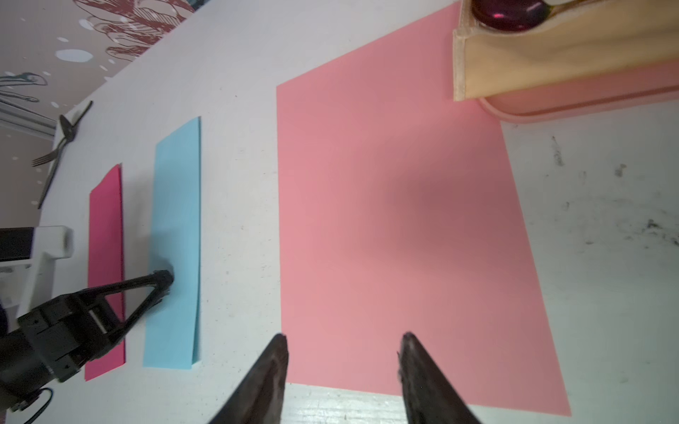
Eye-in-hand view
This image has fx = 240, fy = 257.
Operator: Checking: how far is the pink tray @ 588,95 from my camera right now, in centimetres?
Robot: roughly 16.0 cm
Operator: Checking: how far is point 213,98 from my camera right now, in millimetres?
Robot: roughly 336 mm
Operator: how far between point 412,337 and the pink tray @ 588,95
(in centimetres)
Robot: roughly 19.6 cm
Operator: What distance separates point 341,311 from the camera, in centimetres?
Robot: roughly 20.8 cm
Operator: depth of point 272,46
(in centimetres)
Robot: roughly 30.3 cm
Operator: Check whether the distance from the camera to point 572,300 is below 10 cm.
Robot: nope
